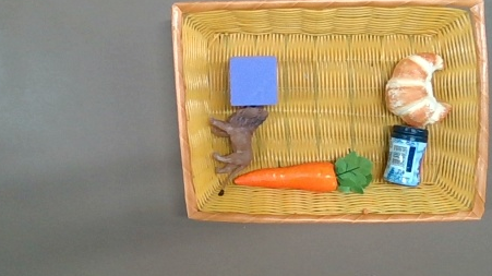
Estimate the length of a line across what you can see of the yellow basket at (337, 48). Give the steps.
Physical span: about 39.3 cm
Edge pixels: (178, 113), (487, 108)
Apparent span = sqrt((487 - 178)^2 + (113 - 108)^2) = 309 px
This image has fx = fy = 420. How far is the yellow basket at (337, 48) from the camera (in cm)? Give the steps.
Distance from the camera = focal length * physical span / apparent span = 420 * 39.3 / 309 = 53.4 cm
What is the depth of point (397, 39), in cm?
58.3
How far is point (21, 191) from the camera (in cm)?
63.2
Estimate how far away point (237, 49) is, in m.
0.59
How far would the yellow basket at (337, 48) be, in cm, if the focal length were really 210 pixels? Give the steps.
Distance from the camera = focal length * physical span / apparent span = 210 * 39.3 / 309 = 26.7 cm
